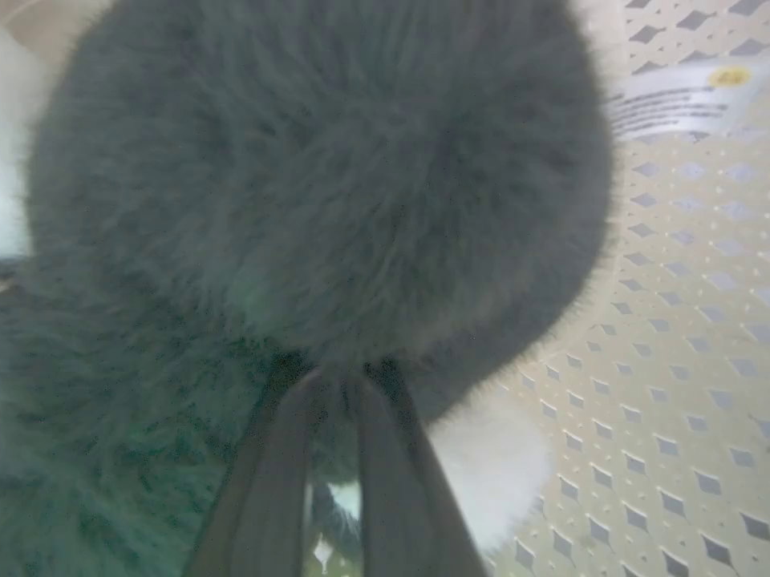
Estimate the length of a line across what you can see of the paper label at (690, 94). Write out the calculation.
Physical size ≈ 2.5 cm
Endpoints: (688, 61), (693, 132)
Size in pixels = √((693 − 688)² + (132 − 61)²) = 71 px
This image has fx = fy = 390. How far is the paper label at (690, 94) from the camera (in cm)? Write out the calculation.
Distance = focal length × physical size / size in pixels = 390 × 2.5 / 71 = 13.7 cm
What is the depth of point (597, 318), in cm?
17.5
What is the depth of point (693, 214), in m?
0.14
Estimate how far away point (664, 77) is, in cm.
13.9
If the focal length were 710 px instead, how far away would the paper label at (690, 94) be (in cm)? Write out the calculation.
Distance = focal length × physical size / size in pixels = 710 × 2.5 / 71 = 25.0 cm
